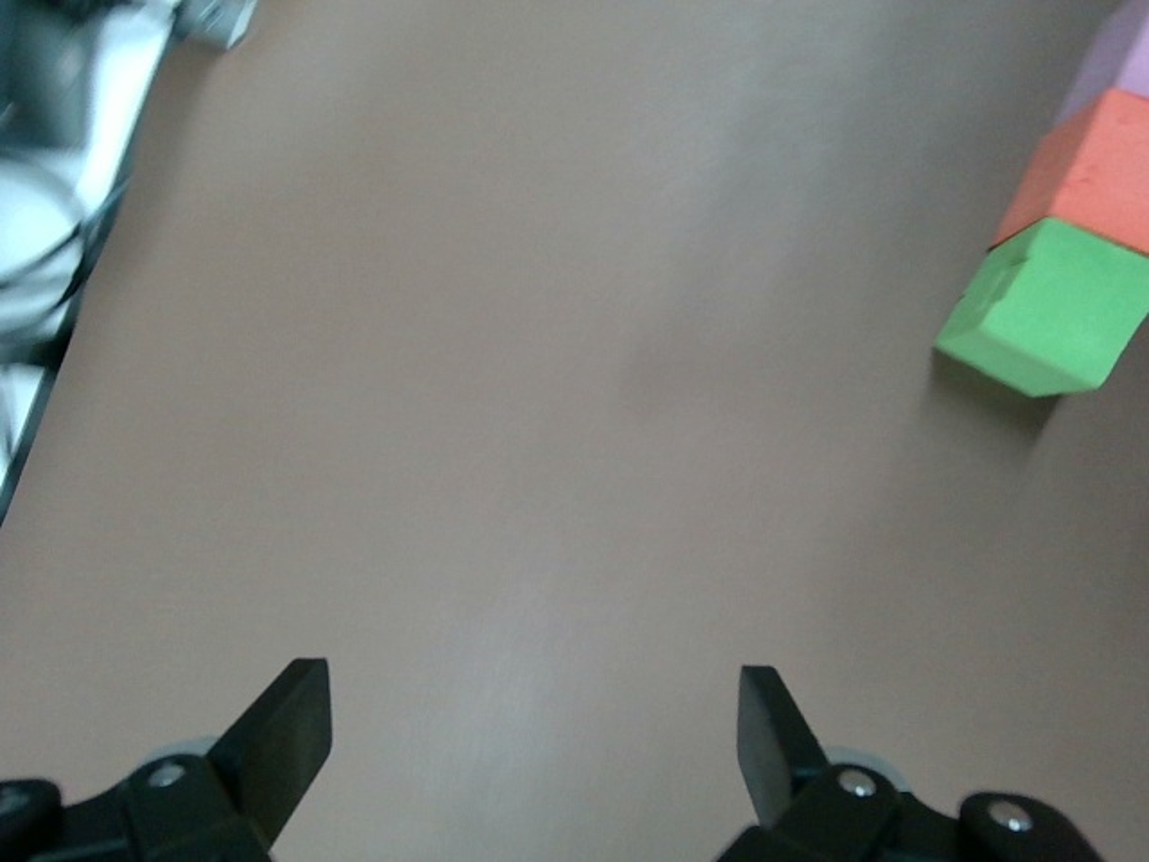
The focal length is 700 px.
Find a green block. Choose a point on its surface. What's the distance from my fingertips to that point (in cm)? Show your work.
Where the fingertips would meet: at (536, 701), depth ≈ 16.4 cm
Green block: at (1054, 304), depth ≈ 31.6 cm
Ahead = object depth - fingertip depth = 31.6 - 16.4 = 15.2 cm
Right of the fingertips ≈ 22.8 cm
Down from the fingertips ≈ -12.4 cm
Total distance = √(ahead² + right² + down²) = √(15.2² + 22.8² + (-12.4)²) = 30.1 cm
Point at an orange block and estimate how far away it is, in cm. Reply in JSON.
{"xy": [1087, 178], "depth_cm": 31.6}
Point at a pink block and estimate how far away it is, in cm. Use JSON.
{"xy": [1115, 63], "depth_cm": 32.6}
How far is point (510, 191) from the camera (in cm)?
40.8
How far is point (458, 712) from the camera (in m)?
0.419
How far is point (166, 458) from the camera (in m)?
0.441
